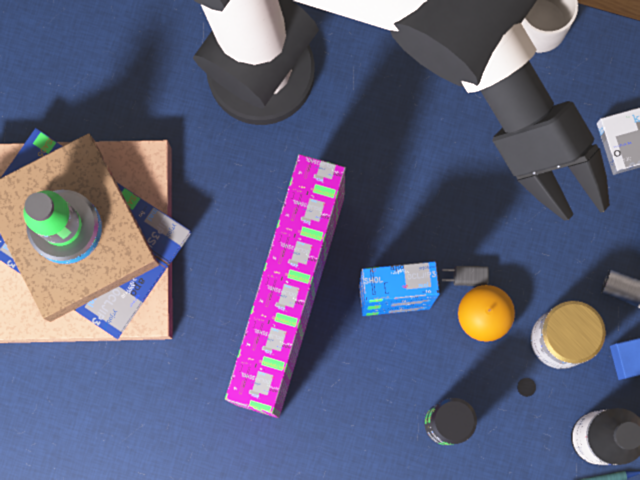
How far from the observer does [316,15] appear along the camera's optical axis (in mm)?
1878

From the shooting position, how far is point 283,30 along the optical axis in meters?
1.668

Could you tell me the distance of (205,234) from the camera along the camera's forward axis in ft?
6.026

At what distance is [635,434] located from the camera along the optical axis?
159.6 centimetres

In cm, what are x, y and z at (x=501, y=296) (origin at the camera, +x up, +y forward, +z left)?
(-6.9, 176.5, -22.2)

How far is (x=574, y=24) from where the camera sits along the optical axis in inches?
73.74

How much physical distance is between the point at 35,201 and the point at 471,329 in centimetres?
55.4

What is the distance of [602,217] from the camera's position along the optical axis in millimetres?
1835

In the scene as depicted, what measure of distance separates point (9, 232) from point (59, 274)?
0.080 m

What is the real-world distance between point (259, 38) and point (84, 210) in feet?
0.972

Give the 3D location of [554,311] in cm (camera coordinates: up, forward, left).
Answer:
(-8.5, 170.8, -27.8)

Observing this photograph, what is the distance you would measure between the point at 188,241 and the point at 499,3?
2.008ft

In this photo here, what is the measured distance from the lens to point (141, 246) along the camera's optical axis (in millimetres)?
1725

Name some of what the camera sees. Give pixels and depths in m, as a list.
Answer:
- box (288,287): 1.622 m
- bottle (52,217): 1.583 m

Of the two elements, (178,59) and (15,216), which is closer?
(15,216)

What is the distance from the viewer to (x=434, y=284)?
1.649m

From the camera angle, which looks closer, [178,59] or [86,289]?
[86,289]
